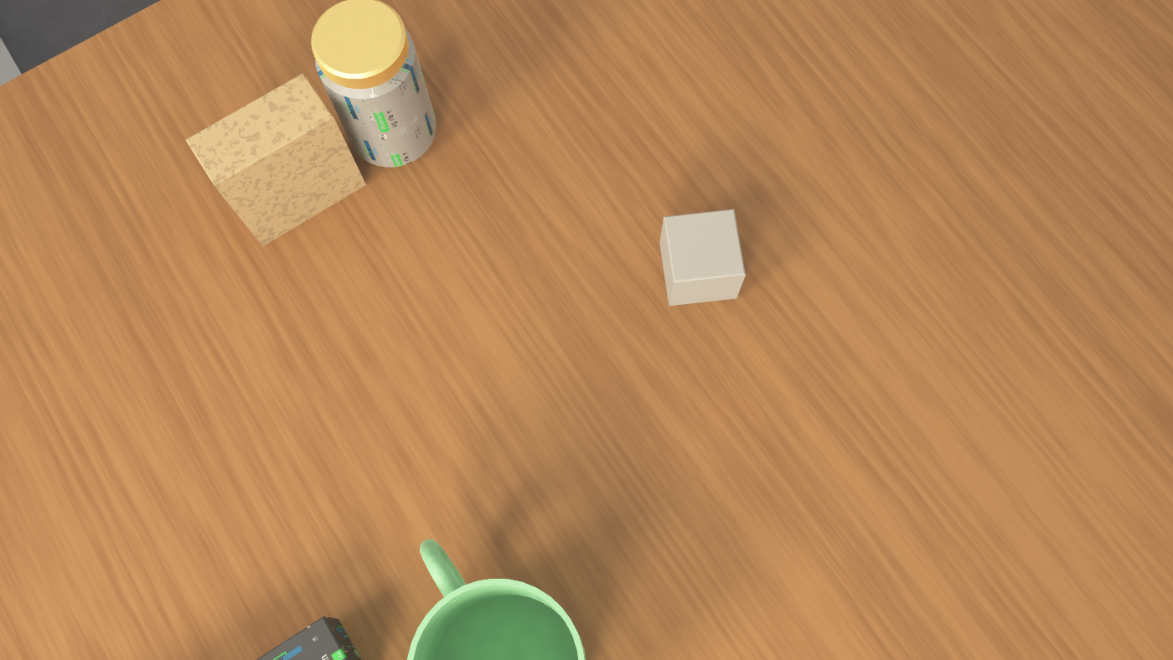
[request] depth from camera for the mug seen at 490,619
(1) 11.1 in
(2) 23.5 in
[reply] (2) 23.5 in
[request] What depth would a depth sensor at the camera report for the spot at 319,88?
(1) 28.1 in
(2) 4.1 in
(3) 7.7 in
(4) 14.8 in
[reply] (1) 28.1 in
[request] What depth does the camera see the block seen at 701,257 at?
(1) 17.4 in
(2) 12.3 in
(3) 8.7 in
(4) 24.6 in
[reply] (4) 24.6 in
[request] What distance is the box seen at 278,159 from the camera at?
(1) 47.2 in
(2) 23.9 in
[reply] (2) 23.9 in
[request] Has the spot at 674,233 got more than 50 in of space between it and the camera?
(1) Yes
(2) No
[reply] (2) No
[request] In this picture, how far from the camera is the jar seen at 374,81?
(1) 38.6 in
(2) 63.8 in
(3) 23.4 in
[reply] (3) 23.4 in
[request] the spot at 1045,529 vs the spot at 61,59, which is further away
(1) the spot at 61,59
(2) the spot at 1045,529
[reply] (1) the spot at 61,59
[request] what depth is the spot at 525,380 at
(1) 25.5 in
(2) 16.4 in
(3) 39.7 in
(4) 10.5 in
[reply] (1) 25.5 in
